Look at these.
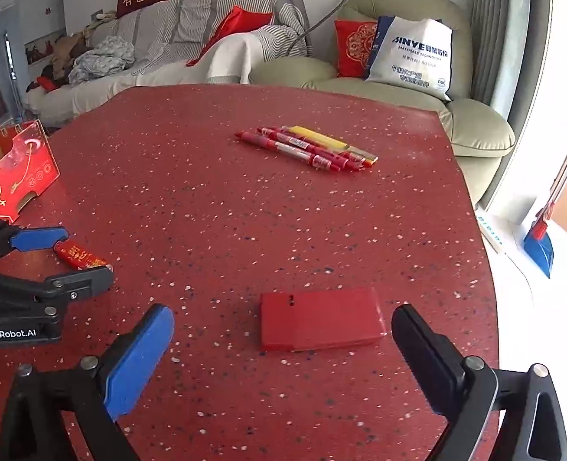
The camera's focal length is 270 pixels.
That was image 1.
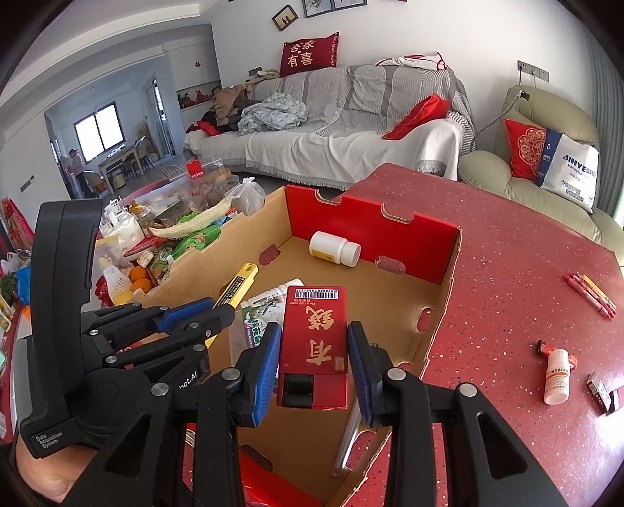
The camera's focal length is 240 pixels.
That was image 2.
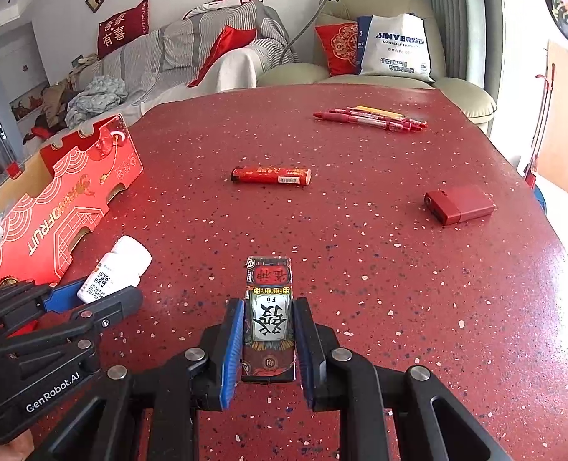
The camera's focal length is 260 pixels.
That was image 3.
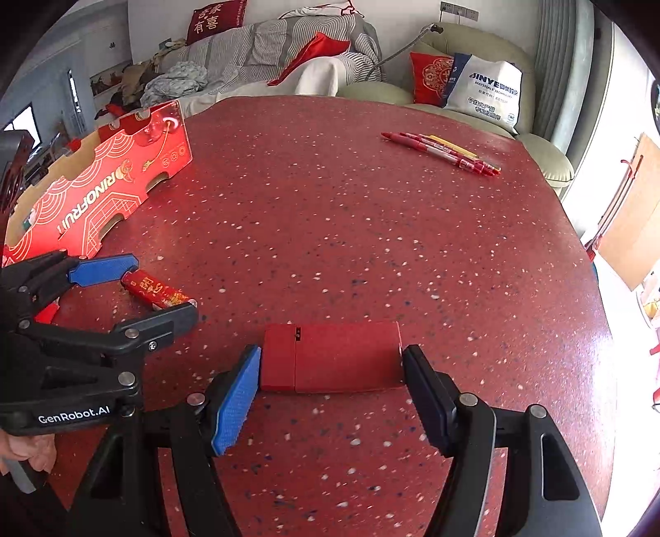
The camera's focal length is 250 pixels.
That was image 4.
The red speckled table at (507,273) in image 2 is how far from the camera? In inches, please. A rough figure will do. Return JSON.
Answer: {"answer_in": 11}
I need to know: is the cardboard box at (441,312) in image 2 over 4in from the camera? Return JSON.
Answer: {"answer": true}
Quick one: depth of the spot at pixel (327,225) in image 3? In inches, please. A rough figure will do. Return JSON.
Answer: {"answer_in": 8}
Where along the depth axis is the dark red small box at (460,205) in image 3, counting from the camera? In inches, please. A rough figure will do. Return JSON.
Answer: {"answer_in": 7}
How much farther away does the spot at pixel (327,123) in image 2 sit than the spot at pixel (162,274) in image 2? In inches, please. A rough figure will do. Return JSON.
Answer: {"answer_in": 39}
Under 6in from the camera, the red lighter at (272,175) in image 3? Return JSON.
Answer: {"answer": false}
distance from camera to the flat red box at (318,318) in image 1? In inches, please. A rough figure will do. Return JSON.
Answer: {"answer_in": 5}
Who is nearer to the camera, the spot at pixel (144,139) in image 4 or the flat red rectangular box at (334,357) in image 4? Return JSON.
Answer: {"answer": "flat red rectangular box at (334,357) in image 4"}
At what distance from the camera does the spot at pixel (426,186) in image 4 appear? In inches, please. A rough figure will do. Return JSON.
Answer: {"answer_in": 9}
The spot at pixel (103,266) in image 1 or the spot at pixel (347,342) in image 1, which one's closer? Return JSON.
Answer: {"answer": "spot at pixel (347,342) in image 1"}
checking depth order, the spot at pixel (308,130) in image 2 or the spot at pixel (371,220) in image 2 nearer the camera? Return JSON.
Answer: {"answer": "spot at pixel (371,220) in image 2"}
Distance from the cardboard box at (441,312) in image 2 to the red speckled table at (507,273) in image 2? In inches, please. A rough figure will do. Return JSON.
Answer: {"answer_in": 9}
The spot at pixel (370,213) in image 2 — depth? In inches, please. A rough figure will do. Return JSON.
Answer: {"answer_in": 11}
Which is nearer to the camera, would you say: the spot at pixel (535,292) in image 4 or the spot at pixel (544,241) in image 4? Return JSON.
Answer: {"answer": "spot at pixel (535,292) in image 4"}
